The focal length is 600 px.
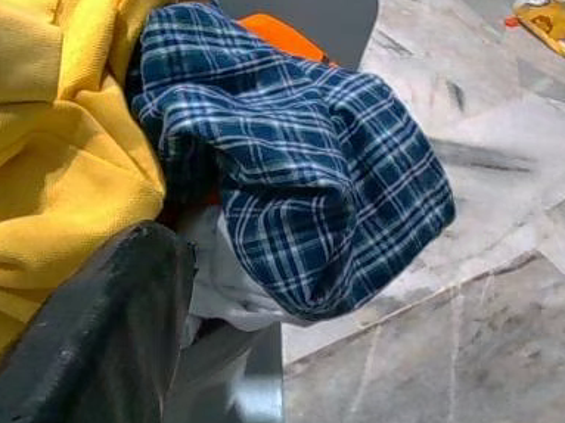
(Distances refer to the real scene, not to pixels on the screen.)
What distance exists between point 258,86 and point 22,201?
126mm

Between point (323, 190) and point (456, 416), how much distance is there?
74.5 centimetres

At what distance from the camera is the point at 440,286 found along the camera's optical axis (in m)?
1.022

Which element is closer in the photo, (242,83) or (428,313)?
(242,83)

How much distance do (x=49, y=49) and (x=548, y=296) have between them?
0.998 meters

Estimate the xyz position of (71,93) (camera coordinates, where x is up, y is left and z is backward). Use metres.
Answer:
(0.051, 0.092, -0.274)

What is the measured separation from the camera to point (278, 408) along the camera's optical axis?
0.591 m

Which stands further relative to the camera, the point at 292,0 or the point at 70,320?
the point at 292,0

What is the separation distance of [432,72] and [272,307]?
1.248 metres

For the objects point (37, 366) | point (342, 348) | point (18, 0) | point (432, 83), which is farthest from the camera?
point (432, 83)

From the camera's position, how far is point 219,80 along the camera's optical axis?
0.978ft

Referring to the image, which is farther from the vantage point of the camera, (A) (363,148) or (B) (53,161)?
(A) (363,148)

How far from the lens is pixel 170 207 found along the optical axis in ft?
0.980

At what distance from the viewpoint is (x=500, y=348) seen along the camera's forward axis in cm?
95.6

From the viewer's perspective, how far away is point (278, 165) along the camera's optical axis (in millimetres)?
247

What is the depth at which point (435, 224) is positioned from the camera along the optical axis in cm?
31.0

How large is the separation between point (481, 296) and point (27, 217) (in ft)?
2.979

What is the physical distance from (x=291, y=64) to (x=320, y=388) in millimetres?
661

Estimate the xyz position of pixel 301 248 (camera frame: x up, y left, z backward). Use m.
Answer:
(-0.016, -0.008, -0.255)

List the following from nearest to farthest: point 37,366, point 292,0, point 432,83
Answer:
1. point 37,366
2. point 292,0
3. point 432,83

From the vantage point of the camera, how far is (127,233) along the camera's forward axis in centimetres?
9.3

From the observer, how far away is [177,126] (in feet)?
0.826

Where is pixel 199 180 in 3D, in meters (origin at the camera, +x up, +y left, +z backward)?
(0.014, 0.038, -0.287)
